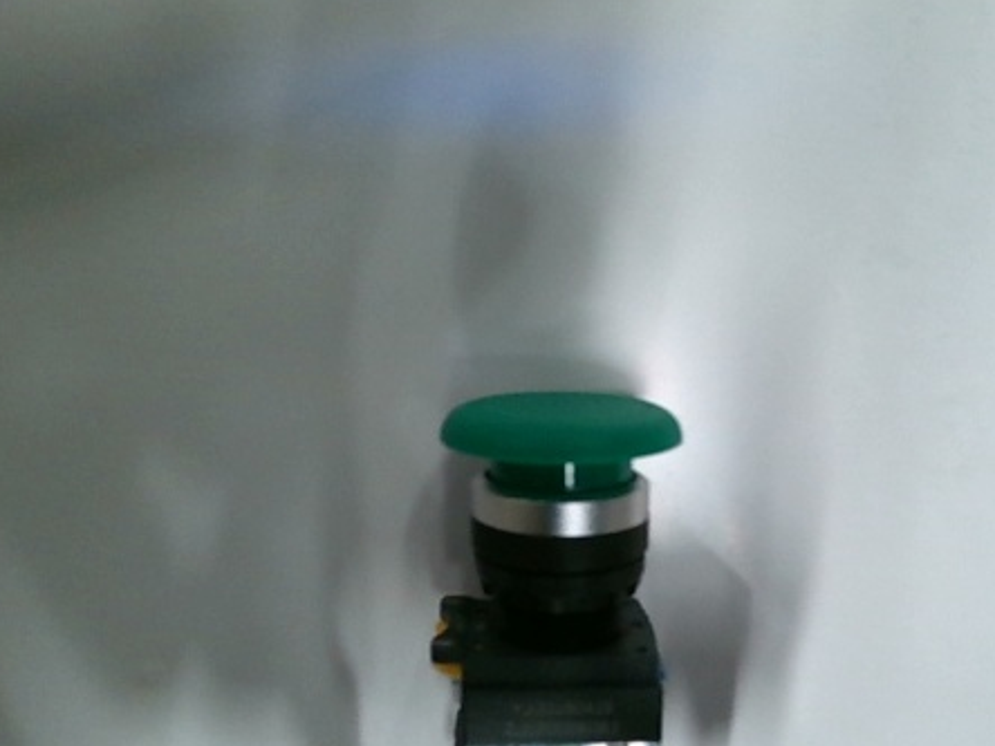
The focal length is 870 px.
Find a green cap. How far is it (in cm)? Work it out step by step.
Position in the image: (556, 446)
Opposite edges: (449, 445), (673, 445)
Size in the image = 673 - 449 = 224 px
Actual size ≈ 3.8 cm
Depth = focal length · actual size / size in the image = 870 · 3.8 / 224 = 14.8 cm
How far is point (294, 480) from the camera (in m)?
0.159
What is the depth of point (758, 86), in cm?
15.9
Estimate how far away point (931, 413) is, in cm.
17.5
